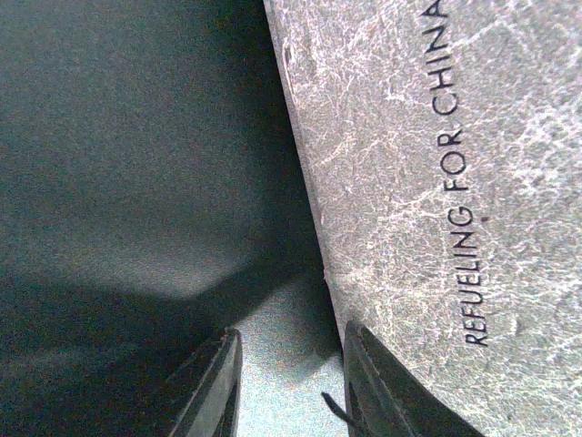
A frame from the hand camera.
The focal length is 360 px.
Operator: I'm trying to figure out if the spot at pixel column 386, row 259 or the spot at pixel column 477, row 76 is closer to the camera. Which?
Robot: the spot at pixel column 477, row 76
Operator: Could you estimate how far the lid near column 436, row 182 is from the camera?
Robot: 0.075 meters
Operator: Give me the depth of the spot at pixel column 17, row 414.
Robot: 0.065 meters
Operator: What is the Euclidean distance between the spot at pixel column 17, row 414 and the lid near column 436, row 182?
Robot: 0.093 meters
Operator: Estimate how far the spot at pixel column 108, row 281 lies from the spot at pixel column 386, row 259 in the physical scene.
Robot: 0.064 meters
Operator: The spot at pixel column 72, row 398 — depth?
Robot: 0.071 meters
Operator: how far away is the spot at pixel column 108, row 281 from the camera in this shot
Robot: 0.074 meters
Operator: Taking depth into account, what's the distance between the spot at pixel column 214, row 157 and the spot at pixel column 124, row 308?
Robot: 0.041 meters
